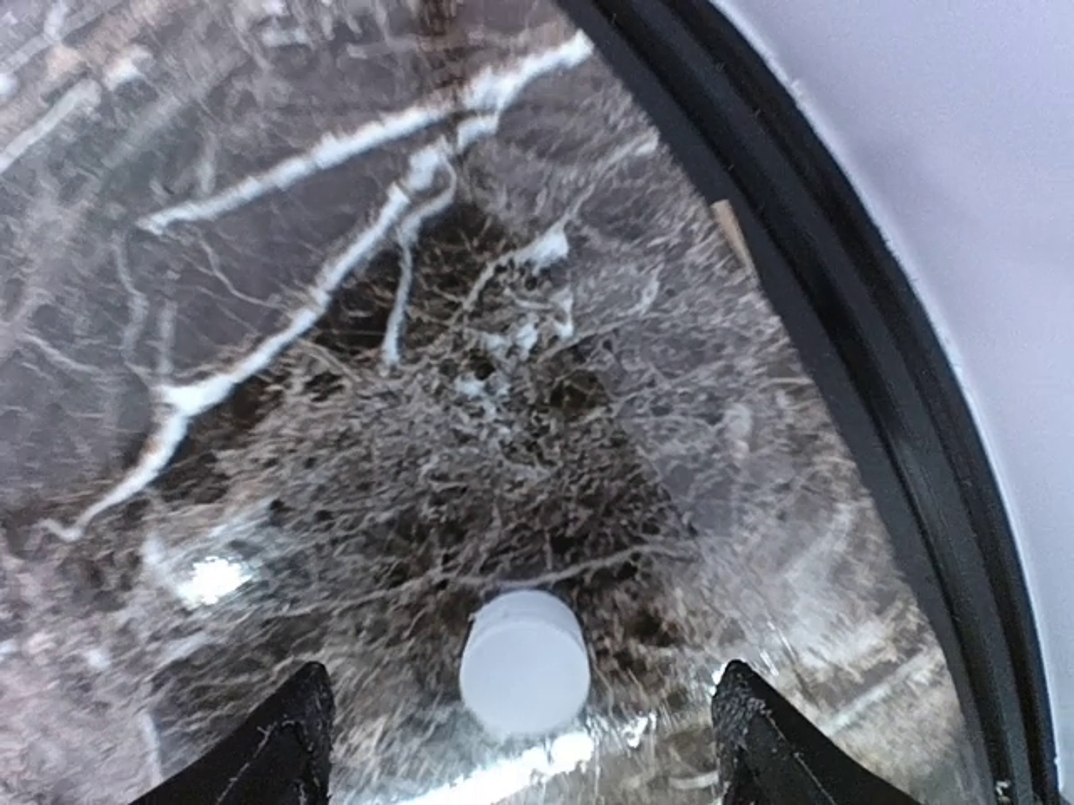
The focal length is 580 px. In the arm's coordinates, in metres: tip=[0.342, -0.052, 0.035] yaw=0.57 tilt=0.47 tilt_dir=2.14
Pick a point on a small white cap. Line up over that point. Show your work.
Small white cap: at (524, 675)
Going straight down, the gripper lands at: (523, 691)
Offset right in the picture ≈ 0.000 m
Offset up in the picture ≈ 0.004 m
Picture right, in the arm's axes = (cos(yaw), sin(yaw)) = (cos(0.57), sin(0.57)) = (0.842, 0.540)
Picture up, in the arm's axes = (-sin(yaw), cos(yaw)) = (-0.540, 0.842)
Move = offset right * picture right + offset up * picture up = 0.000 * (0.842, 0.540) + 0.004 * (-0.540, 0.842) = (-0.002, 0.003) m
Goal = tip + move = (0.342, -0.052) + (-0.002, 0.003) = (0.340, -0.049) m
Length of the move = sqrt((-0.002)^2 + 0.003^2) = 0.004 m
Lined up before moving (within 0.02 m)? 0.004 < 0.02, so yes
